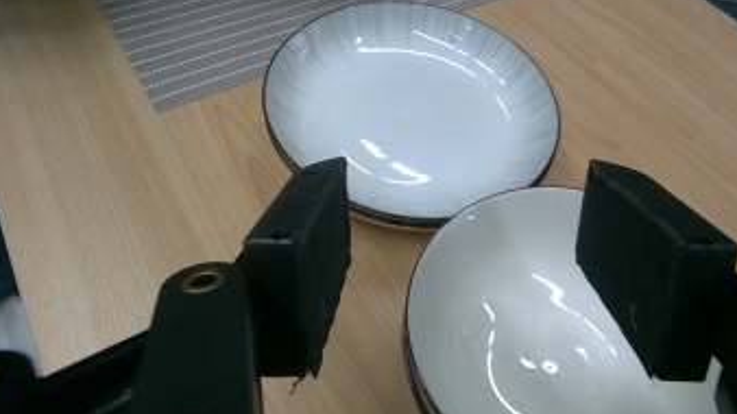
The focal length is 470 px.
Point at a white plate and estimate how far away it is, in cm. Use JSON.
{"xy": [406, 92], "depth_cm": 32.5}
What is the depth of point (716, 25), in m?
0.456
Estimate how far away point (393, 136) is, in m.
0.302
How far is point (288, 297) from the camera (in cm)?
6.9
